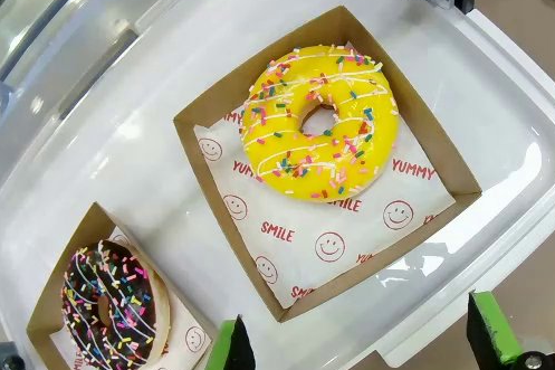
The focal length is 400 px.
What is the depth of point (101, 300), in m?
0.234
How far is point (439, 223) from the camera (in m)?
0.216
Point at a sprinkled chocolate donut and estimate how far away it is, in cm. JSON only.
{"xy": [116, 305], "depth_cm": 21.9}
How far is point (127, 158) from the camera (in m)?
0.276
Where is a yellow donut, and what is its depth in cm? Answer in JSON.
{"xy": [322, 168], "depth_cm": 21.5}
